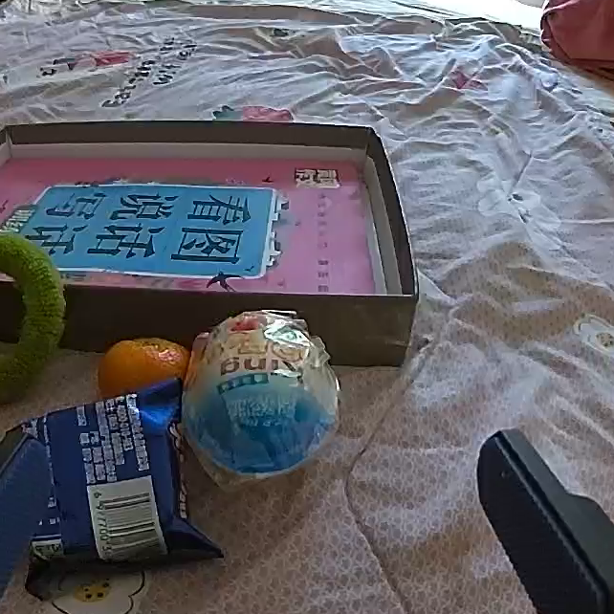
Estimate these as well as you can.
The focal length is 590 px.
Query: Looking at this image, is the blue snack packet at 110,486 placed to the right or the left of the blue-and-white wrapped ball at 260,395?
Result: left
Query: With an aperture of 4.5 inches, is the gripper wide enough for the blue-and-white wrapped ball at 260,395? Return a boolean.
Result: true
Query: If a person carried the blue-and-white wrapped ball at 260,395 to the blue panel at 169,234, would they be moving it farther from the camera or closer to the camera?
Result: farther
